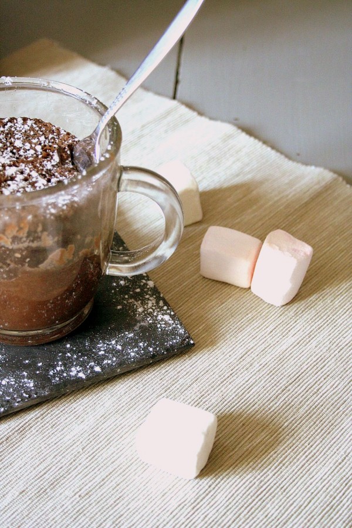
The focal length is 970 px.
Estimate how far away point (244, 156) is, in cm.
54.5
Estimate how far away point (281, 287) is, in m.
0.448
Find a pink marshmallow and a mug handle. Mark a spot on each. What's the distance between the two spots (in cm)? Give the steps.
Pink marshmallow: pixel (280, 267), depth ≈ 44.5 cm
Mug handle: pixel (171, 223), depth ≈ 40.7 cm
Difference across the image ≈ 5.4 cm
Depth difference = 44.5 - 40.7 = 3.8 cm
Distance = √(difference across the image² + depth difference²) = √(5.4² + 3.8²) = 6.6 cm
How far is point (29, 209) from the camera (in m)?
0.364
